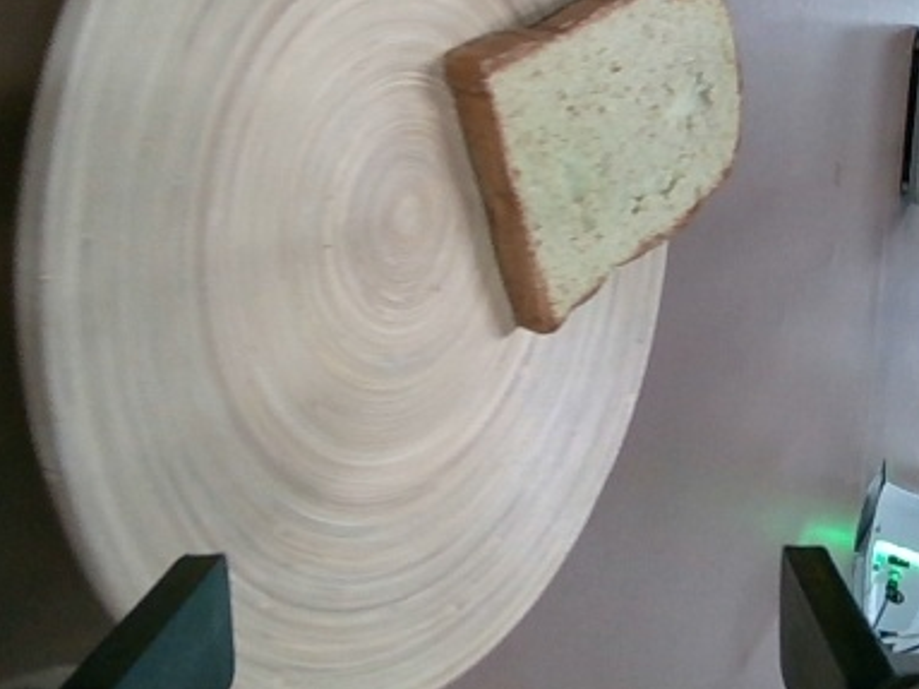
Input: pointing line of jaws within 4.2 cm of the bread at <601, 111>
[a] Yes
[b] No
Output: [b]
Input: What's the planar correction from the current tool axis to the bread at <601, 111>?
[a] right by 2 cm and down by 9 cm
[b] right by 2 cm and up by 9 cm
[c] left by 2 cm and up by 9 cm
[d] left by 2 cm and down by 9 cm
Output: [b]
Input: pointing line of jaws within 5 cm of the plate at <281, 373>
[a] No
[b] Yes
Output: [a]
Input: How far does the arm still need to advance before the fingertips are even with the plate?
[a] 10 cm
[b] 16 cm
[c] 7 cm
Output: [a]
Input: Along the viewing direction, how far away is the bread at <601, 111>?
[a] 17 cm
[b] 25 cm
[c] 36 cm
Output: [c]
